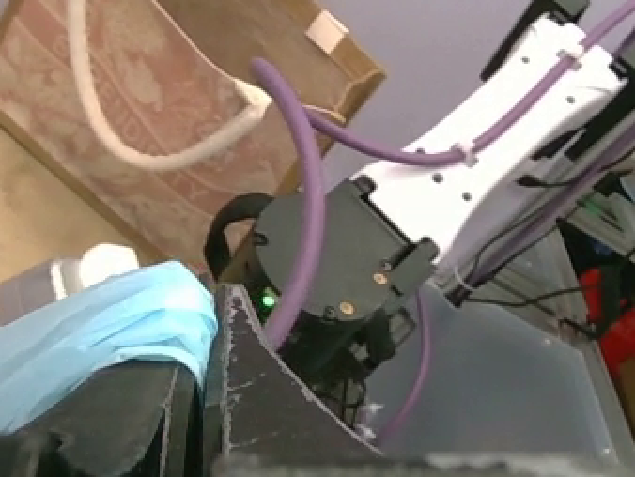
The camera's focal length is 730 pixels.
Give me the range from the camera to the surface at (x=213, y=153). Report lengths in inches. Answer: 22.5 inches
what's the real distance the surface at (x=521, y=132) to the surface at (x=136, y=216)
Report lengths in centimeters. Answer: 43.0 centimeters
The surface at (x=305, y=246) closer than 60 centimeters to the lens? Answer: yes
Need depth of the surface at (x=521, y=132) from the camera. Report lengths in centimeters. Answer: 41.5 centimeters
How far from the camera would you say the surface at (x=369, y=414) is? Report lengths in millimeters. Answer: 752 millimeters
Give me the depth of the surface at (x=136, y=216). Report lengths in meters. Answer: 0.726 meters
